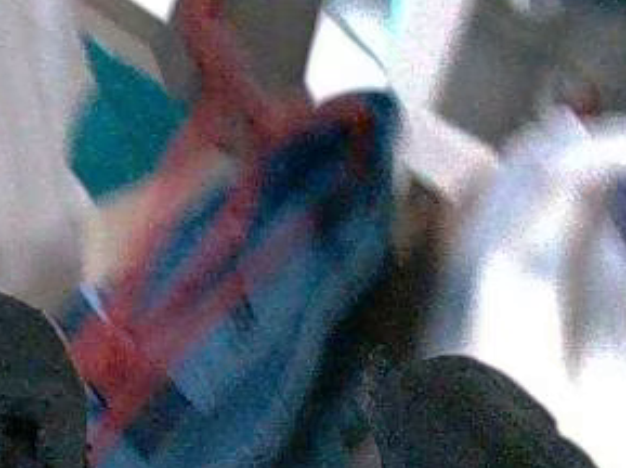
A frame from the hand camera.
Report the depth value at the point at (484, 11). About 0.869 metres.
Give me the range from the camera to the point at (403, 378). About 0.101 metres.
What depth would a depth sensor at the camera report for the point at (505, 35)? About 0.890 metres.
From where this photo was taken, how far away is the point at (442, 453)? About 0.088 metres.
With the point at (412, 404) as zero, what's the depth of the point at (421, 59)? About 0.760 metres.
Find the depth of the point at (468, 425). About 0.086 metres.
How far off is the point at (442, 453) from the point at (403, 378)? About 0.015 metres.
